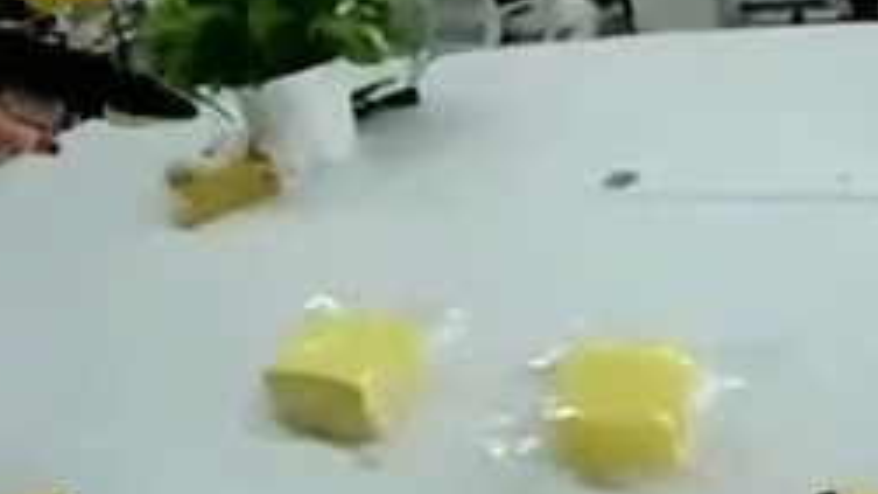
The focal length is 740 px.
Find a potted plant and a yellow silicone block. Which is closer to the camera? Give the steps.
Potted plant: pixel (260, 22), depth ≈ 81.7 cm
Yellow silicone block: pixel (348, 369), depth ≈ 43.2 cm
Depths: 43.2 < 81.7
Closer to the camera: yellow silicone block
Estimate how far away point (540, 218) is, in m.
0.657
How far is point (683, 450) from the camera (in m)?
0.344
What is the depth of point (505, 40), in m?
3.172
